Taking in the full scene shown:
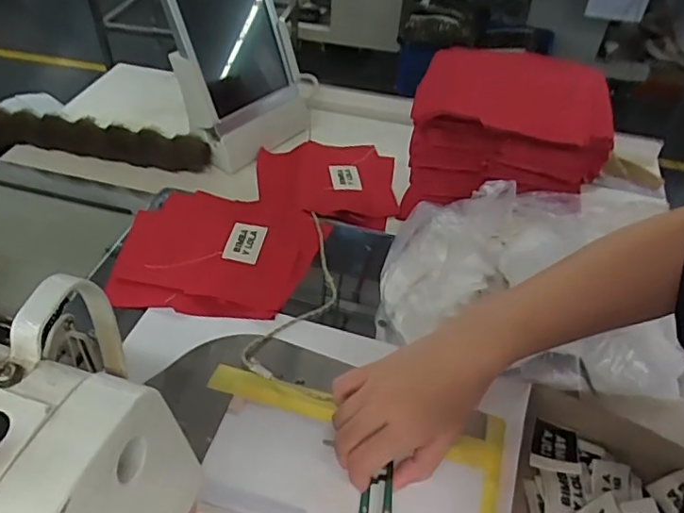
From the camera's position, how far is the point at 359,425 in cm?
38.6

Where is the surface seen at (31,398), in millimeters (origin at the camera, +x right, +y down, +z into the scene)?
(-89, 41, 158)

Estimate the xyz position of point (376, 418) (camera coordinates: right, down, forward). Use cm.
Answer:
(2.3, 10.8, 38.1)

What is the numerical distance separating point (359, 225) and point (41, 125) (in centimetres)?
42.2

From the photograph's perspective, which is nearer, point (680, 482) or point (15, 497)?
point (15, 497)

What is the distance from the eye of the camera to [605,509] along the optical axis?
39.1 cm

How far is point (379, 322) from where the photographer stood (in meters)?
0.523

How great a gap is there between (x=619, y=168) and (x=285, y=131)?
1.455 ft

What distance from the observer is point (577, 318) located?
1.423 ft

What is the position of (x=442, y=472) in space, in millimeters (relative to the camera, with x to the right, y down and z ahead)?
(73, 158, 417)

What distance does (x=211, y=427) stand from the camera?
16.98 inches

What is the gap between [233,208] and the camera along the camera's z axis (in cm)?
62.2

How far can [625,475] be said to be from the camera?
1.364 feet

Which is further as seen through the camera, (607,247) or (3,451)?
(607,247)

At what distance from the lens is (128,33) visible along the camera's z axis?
6.785 ft

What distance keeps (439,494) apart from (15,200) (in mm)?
543

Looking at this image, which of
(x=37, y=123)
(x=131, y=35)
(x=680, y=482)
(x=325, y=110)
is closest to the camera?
(x=680, y=482)

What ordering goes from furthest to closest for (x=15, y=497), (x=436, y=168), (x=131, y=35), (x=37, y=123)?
(x=131, y=35) → (x=37, y=123) → (x=436, y=168) → (x=15, y=497)

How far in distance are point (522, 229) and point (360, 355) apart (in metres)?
0.194

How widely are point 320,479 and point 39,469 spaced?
292 millimetres

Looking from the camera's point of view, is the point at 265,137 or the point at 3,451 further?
the point at 265,137

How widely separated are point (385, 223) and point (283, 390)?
260mm

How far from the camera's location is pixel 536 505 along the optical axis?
39.8 centimetres
